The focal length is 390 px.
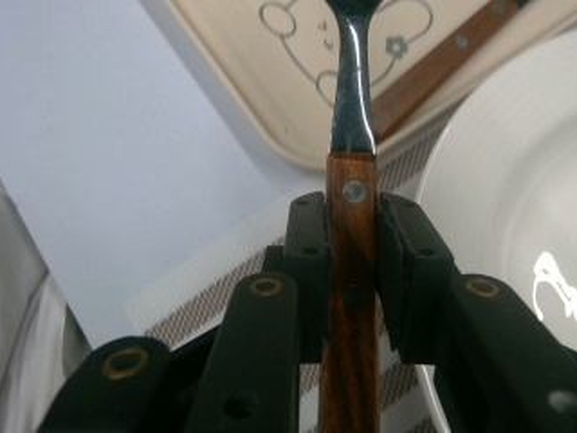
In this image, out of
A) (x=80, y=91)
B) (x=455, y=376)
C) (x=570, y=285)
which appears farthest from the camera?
(x=80, y=91)

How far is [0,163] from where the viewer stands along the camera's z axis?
0.182 meters

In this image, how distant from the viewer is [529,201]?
0.151 meters

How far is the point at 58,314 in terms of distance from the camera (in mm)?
167

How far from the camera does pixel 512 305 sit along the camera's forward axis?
6.4 centimetres

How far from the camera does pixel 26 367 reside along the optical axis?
16.4cm

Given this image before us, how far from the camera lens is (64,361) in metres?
0.163

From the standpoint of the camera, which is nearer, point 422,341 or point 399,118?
point 422,341

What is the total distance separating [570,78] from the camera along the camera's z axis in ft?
0.459

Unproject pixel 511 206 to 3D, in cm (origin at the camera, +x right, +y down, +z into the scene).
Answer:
(8.6, -0.4, 14.4)

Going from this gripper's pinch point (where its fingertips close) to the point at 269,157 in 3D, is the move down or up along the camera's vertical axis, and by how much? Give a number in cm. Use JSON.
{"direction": "up", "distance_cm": 3.2}

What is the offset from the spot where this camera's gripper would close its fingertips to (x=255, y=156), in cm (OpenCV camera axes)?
(-3.2, -3.3, 6.4)

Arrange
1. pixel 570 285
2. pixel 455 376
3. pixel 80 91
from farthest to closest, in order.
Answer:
pixel 80 91, pixel 570 285, pixel 455 376

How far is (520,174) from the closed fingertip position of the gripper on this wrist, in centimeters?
8.0

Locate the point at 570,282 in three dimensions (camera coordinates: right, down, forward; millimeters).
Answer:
(115, 27, 149)

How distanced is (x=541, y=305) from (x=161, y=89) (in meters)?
0.190

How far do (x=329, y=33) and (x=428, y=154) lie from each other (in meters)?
0.075

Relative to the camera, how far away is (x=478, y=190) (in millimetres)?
135

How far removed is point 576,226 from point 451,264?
4.81 inches

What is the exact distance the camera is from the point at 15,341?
166 millimetres

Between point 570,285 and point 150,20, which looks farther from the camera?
point 150,20

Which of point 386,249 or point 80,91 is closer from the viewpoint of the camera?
point 386,249

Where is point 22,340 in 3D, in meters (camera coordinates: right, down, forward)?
(-0.107, 0.050, 0.166)

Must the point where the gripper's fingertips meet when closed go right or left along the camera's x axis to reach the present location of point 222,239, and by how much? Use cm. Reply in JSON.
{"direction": "left", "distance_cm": 4.5}

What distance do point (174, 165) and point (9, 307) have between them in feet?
0.284

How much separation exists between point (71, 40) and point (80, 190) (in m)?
0.076

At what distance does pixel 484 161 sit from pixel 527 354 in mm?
99
